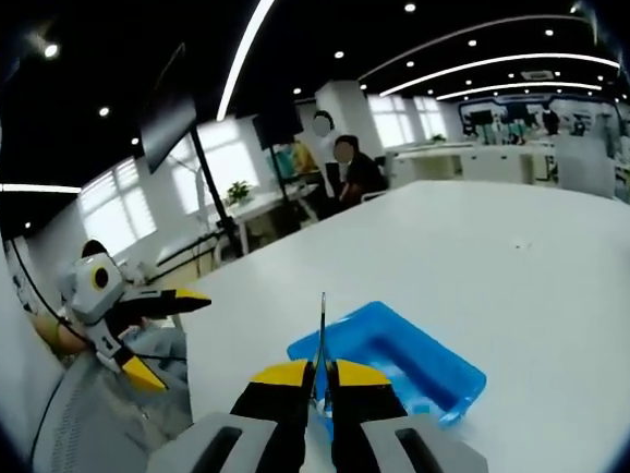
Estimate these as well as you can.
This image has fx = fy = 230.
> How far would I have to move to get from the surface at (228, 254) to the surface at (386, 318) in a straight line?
2.14 metres
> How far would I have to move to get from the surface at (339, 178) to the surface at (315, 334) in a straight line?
2.38 metres
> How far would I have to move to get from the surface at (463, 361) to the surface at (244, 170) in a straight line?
4.47 metres
